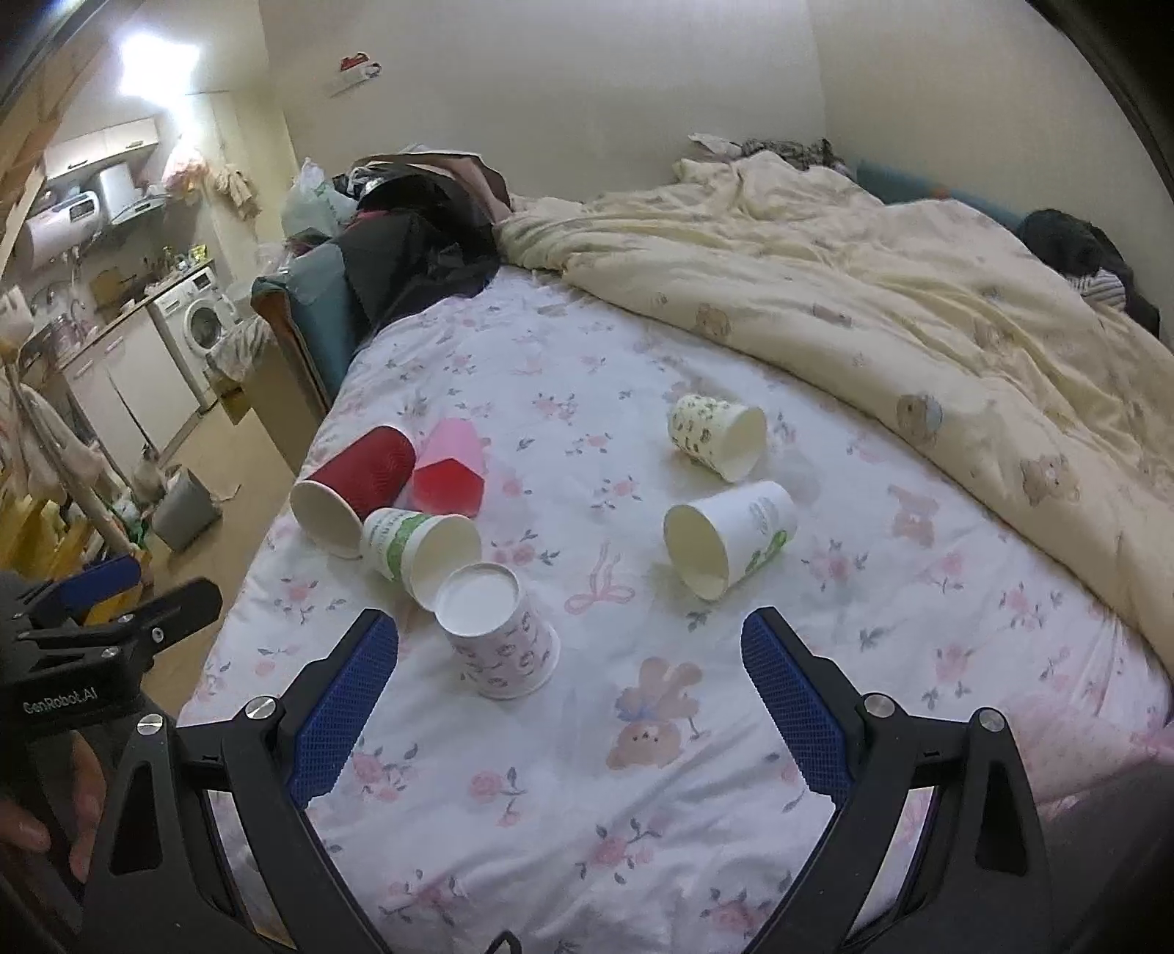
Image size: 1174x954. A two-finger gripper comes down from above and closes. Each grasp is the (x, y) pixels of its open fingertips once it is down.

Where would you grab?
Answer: [[439, 656], [550, 602]]

